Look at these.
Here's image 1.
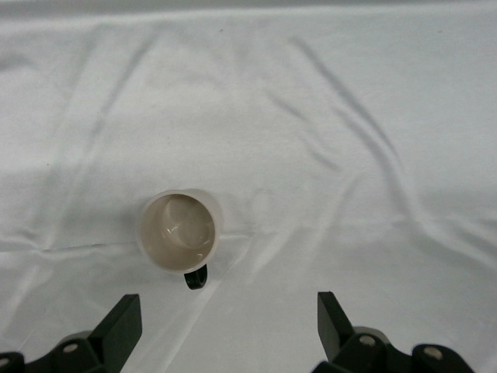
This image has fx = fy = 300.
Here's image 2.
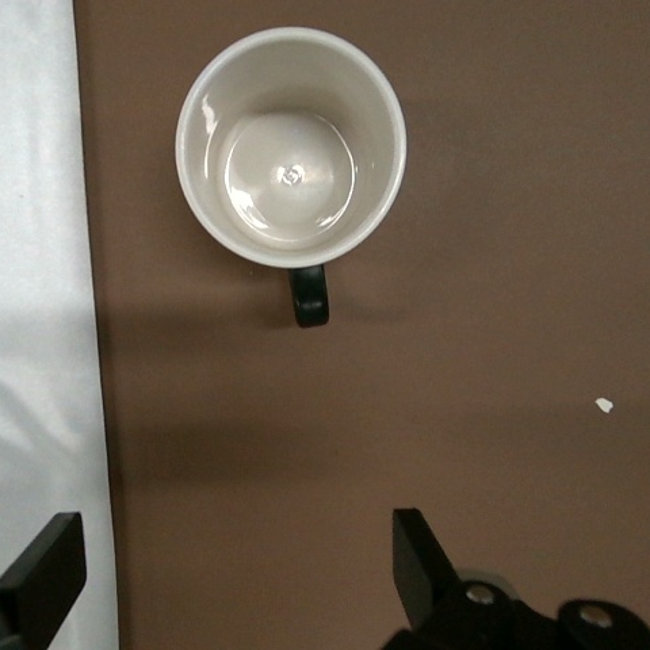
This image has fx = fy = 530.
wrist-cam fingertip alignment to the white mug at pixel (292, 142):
0.9 inches to the right, 5.8 inches up
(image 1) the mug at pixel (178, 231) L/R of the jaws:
left
